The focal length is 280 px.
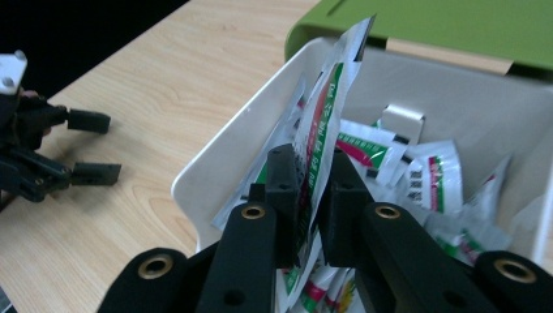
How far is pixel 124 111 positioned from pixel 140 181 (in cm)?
12.6

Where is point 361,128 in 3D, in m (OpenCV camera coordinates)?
(0.060, -0.019, 0.198)

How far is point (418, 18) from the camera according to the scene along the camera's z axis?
0.158 m

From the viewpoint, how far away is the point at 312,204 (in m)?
0.085

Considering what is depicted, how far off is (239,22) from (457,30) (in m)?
0.371

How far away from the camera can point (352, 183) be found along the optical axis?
0.263 feet

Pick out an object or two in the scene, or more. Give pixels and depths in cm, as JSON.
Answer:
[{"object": "white sachet", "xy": [324, 123], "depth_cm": 8.4}]

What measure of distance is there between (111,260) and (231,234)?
22.7 cm

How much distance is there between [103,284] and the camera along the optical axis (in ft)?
0.741

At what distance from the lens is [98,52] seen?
0.623 metres

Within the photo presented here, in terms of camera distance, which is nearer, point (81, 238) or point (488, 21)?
point (488, 21)

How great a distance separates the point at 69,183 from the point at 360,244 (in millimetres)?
264

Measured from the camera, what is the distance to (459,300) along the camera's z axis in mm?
47

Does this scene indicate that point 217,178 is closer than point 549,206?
No

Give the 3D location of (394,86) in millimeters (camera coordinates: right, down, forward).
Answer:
(72, -42, 171)

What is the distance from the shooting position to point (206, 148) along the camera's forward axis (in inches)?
5.53

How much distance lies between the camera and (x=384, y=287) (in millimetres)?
66

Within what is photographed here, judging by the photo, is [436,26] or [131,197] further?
[131,197]
